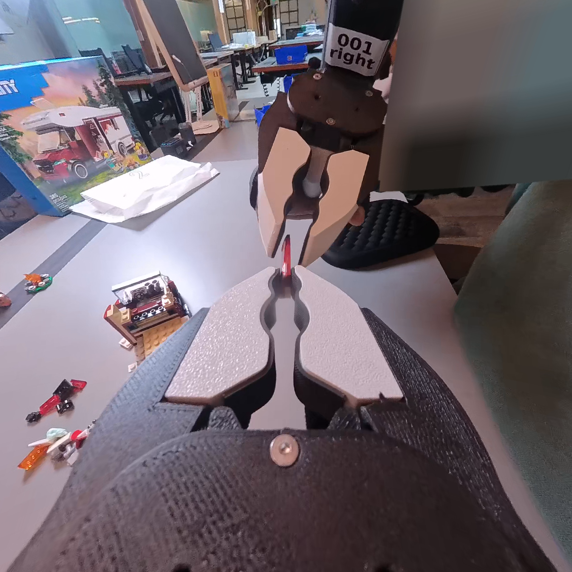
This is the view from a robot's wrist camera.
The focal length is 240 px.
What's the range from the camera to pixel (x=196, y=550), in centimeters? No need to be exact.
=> 4 cm
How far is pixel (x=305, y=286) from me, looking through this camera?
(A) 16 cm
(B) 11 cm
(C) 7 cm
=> B
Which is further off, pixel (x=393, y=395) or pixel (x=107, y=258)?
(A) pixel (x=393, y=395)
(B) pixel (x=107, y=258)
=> B
